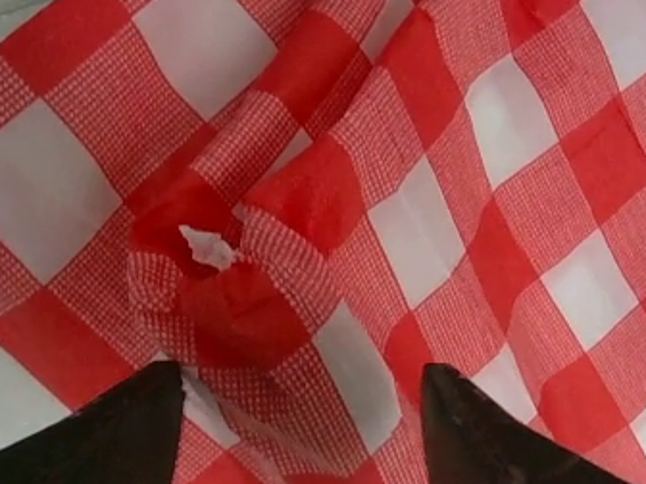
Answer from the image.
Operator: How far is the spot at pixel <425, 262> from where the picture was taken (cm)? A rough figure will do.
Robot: ~19 cm
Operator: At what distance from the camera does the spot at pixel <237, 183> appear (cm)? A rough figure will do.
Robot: ~17 cm
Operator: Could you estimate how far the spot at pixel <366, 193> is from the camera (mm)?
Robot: ~172 mm
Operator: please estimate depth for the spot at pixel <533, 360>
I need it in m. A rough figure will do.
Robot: ~0.23 m
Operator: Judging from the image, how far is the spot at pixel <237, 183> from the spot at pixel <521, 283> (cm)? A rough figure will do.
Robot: ~10 cm
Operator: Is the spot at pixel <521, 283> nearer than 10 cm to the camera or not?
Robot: No
